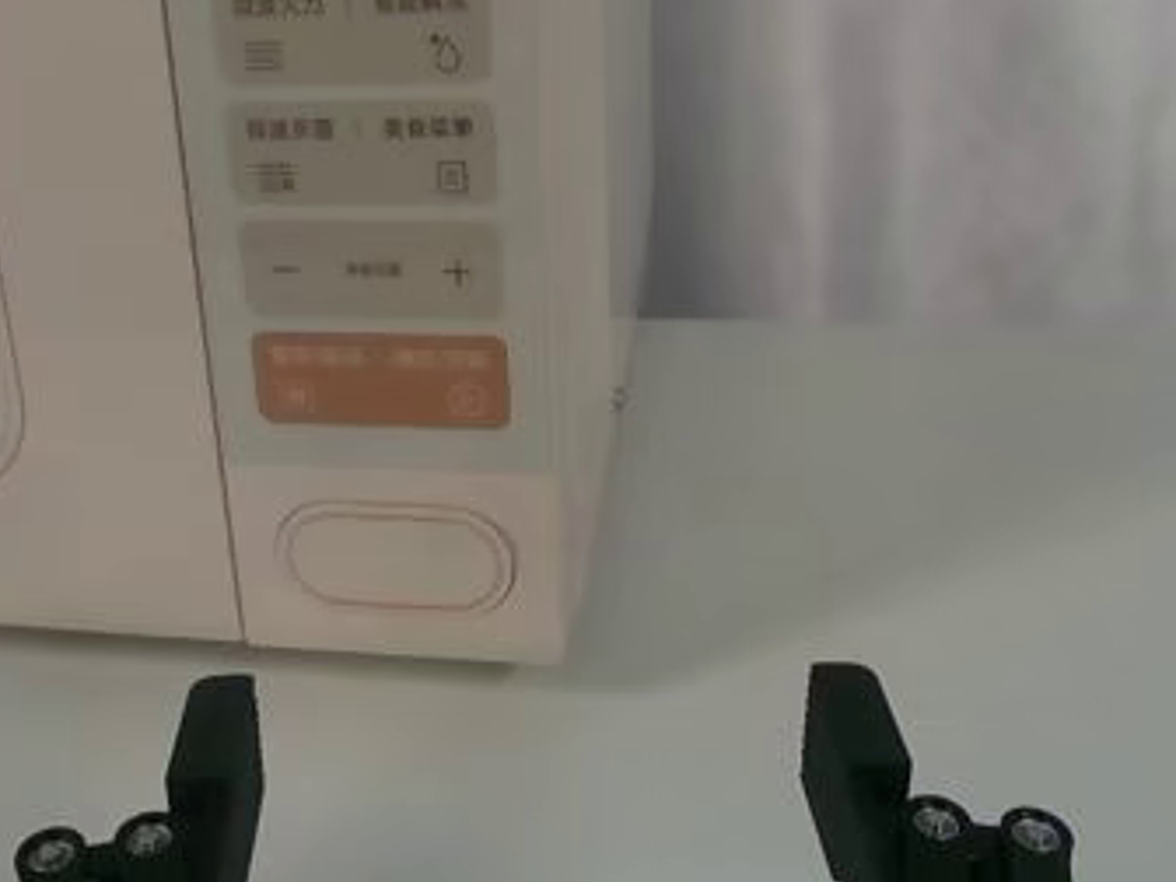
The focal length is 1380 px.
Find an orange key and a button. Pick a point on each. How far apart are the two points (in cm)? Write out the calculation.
Orange key: pixel (390, 383), depth: about 30.8 cm
Button: pixel (390, 554), depth: about 32.4 cm
Gap across the image: about 4.2 cm
Depth gap = 32.4 - 30.8 = 1.6 cm
Distance = sqrt(gap across the image^2 + depth gap^2) = sqrt(4.2^2 + 1.6^2) = 4.5 cm
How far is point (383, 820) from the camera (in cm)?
30.3
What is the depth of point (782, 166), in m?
0.603
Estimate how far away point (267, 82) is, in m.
0.289
